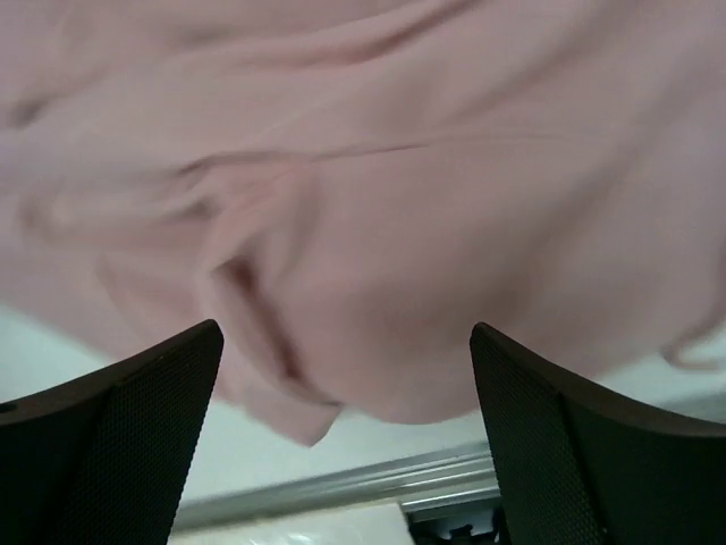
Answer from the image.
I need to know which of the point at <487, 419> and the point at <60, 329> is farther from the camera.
point at <60, 329>

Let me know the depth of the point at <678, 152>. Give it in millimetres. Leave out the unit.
252

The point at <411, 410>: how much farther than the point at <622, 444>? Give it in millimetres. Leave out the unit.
258

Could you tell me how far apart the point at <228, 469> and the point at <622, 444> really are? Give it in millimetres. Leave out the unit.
379

